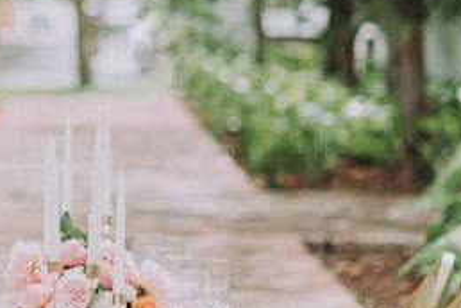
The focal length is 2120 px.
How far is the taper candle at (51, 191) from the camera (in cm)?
438.3
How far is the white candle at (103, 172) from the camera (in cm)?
418.0
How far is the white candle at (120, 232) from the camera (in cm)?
429.3
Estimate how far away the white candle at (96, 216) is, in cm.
425.8
